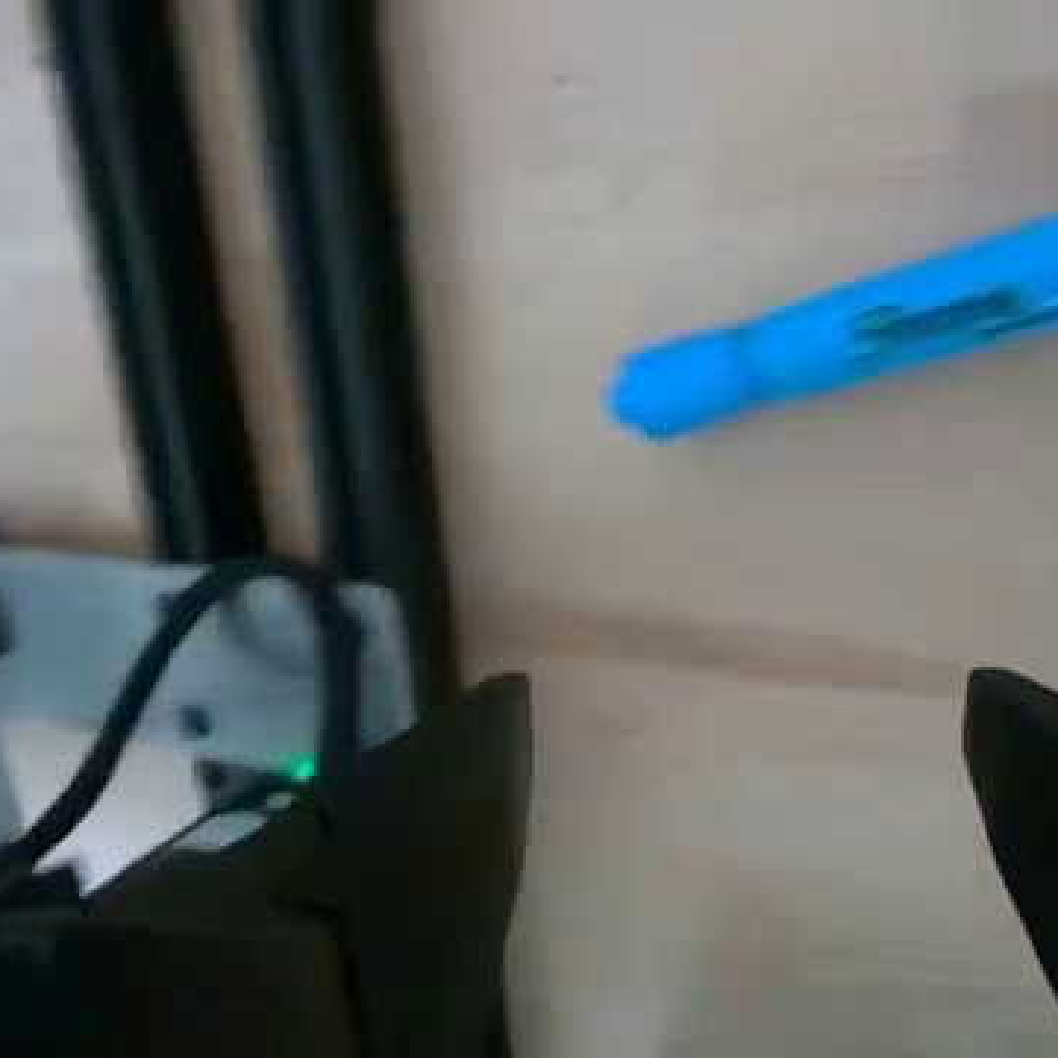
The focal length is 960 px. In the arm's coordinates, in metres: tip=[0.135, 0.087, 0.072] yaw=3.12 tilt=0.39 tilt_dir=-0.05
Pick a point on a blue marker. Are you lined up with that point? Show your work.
Blue marker: pixel (997, 271)
Spot straight below the gripper: (873, 500)
Offset right in the picture: about 0.020 m
Offset up in the picture: about 0.044 m
Picture right, in the arm's axes = (cos(yaw), sin(yaw)) = (cos(3.12), sin(3.12)) = (-1.000, 0.022)
Picture up, in the arm's axes = (-sin(yaw), cos(yaw)) = (-0.022, -1.000)
Move = offset right * picture right + offset up * picture up = 0.020 * (-1.000, 0.022) + 0.044 * (-0.022, -1.000) = (-0.021, -0.044) m
Target = tip + move = (0.135, 0.087) + (-0.021, -0.044) = (0.114, 0.043) m
Length of the move = sqrt((-0.021)^2 + (-0.044)^2) = 0.049 m
Lined up (within 0.02 m)? 0.049 >= 0.02, so no
